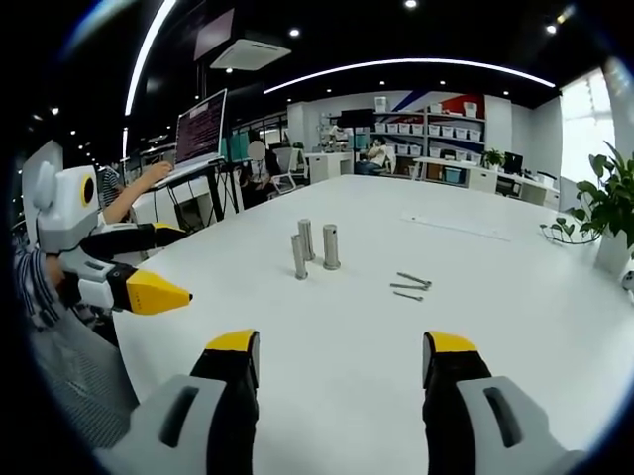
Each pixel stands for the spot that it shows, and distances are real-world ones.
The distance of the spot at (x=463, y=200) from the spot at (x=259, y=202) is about 2213 mm.
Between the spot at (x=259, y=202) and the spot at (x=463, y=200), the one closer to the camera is the spot at (x=463, y=200).
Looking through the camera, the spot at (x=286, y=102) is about 5291 mm away.
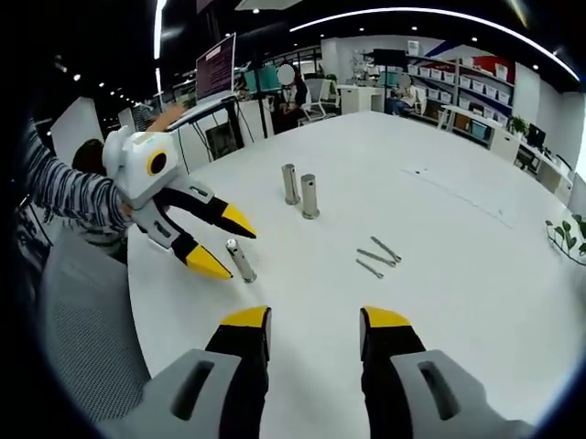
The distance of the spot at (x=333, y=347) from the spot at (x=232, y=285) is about 136 mm.
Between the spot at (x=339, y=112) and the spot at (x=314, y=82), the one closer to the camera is the spot at (x=314, y=82).
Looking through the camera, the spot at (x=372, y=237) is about 251 mm away.
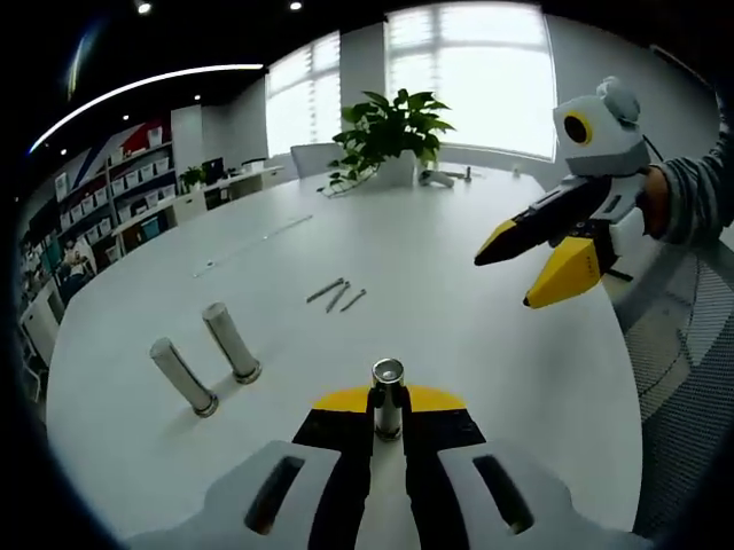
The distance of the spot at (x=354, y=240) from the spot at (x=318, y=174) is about 1090 mm.
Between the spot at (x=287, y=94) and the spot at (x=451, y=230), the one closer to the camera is the spot at (x=451, y=230).
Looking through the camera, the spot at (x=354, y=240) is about 387 mm away.
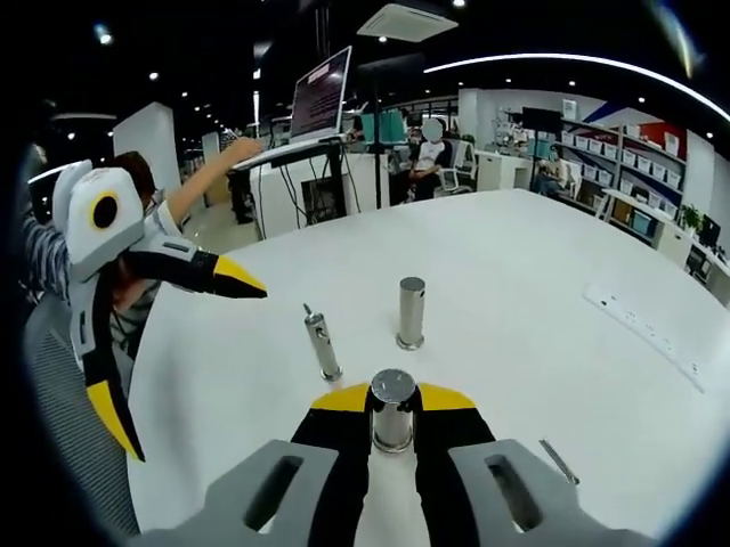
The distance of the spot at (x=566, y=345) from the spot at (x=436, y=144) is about 2562 mm.
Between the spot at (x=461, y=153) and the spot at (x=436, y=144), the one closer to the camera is the spot at (x=436, y=144).
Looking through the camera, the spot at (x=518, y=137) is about 3283 mm away.
